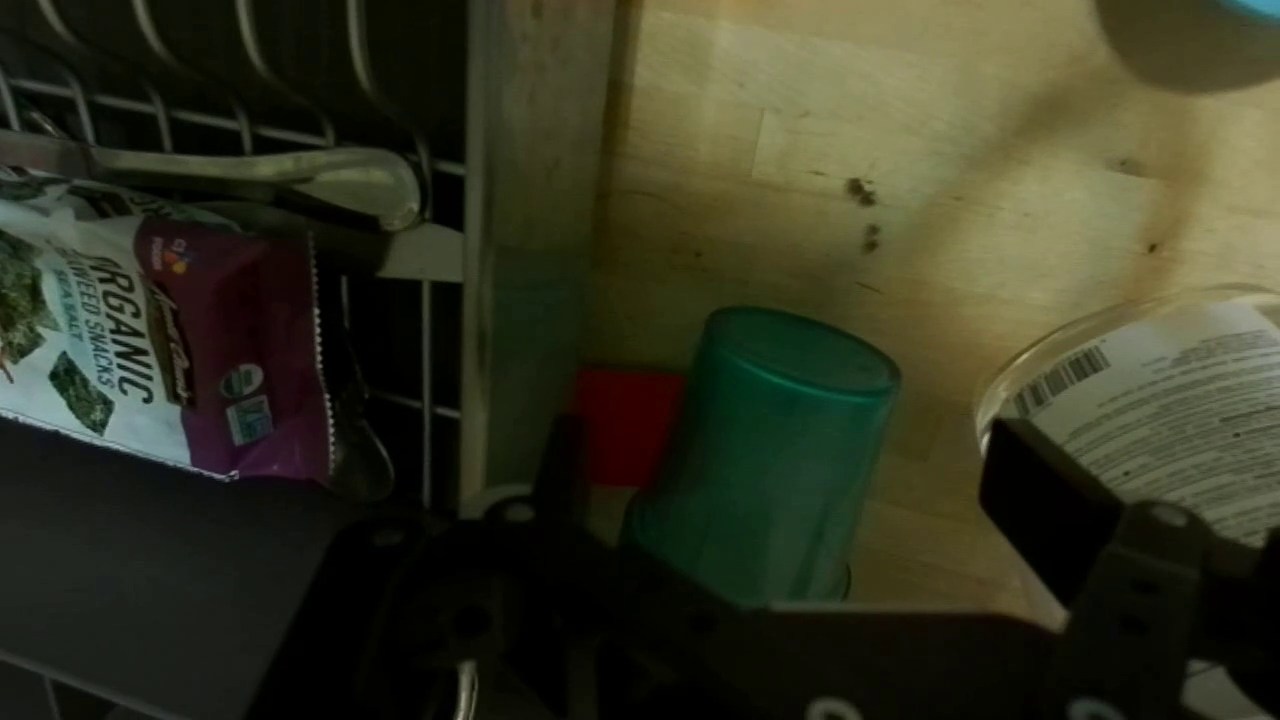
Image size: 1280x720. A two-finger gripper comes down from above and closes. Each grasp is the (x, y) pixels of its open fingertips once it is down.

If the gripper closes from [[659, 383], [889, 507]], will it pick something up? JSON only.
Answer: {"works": true}

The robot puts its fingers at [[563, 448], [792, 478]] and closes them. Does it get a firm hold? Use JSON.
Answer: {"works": false, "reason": "finger_hits_object"}

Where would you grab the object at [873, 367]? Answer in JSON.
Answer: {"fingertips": [[637, 420], [898, 486]]}

